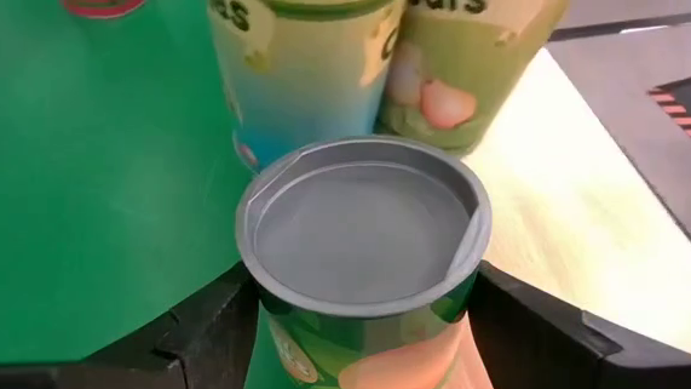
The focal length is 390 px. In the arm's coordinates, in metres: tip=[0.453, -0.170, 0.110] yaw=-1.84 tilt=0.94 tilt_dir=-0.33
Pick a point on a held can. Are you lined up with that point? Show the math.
Held can: at (362, 285)
Going straight down, the gripper lands at: (375, 286)
Gap right in the picture ~ -0.005 m
Gap up in the picture ~ -0.004 m
Picture right, in the arm's axes = (cos(yaw), sin(yaw)) = (cos(-1.84), sin(-1.84)) = (-0.266, -0.964)
Picture up, in the arm's axes = (-sin(yaw), cos(yaw)) = (0.964, -0.266)
Move = gap right * picture right + gap up * picture up = -0.005 * (-0.266, -0.964) + (-0.004) * (0.964, -0.266) = (-0.003, 0.006) m
Target = tip + move = (0.453, -0.170) + (-0.003, 0.006) = (0.450, -0.164) m
Length of the move = sqrt((-0.003)**2 + 0.006**2) = 0.007 m
Lined up (within 0.02 m)? 0.007 < 0.02, so yes
